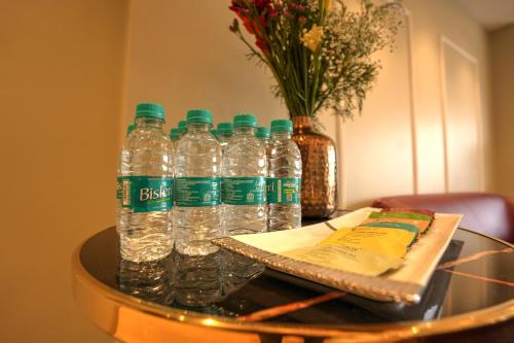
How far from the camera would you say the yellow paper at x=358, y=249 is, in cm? The depth is 27.3 centimetres.
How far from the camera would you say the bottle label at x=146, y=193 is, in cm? The depth is 30.8 centimetres.
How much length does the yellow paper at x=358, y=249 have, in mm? That's around 107 millimetres.
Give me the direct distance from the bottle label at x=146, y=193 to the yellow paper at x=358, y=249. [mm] 204 millimetres
